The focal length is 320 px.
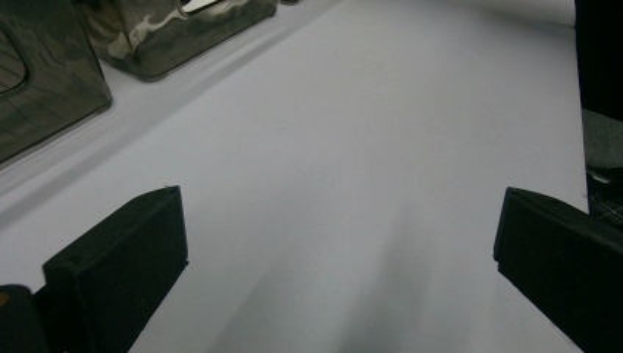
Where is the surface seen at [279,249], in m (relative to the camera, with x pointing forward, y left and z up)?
(0.143, 0.014, -0.032)

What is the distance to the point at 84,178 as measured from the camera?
0.154 metres

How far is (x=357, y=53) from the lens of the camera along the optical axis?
0.860 feet

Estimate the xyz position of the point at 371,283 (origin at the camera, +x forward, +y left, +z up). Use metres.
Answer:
(0.137, -0.026, -0.046)

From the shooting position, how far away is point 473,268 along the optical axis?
0.148 m

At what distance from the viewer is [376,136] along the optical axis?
0.654 ft

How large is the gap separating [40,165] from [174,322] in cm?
10.8

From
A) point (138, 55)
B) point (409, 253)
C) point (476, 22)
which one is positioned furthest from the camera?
point (476, 22)

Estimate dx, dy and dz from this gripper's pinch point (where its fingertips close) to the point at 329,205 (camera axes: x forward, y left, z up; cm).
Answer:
(4.8, 0.0, -0.7)

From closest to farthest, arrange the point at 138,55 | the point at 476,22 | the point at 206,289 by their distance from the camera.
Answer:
the point at 206,289, the point at 138,55, the point at 476,22

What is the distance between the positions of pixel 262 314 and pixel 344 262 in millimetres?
41

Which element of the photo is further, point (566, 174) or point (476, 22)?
point (476, 22)

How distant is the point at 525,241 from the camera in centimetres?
7.7

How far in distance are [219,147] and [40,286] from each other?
0.315 ft

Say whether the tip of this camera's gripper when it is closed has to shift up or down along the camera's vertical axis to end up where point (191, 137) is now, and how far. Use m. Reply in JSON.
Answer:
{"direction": "up", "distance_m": 0.029}

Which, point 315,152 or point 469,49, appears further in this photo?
point 469,49

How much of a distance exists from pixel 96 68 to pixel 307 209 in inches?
5.36

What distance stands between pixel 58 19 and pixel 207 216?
0.112 m

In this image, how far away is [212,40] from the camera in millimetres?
233

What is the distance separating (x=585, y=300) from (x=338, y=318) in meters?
0.082

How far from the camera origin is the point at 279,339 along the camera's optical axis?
0.391 ft

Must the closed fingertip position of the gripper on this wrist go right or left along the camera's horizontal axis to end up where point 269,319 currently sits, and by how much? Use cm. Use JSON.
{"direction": "left", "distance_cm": 2.6}

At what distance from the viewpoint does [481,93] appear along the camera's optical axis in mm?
245

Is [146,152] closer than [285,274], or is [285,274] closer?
[285,274]

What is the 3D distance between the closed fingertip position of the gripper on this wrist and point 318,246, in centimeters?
4.1

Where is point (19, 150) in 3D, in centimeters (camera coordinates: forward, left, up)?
(15.5, 14.3, 1.3)

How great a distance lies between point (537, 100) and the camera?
9.76 inches
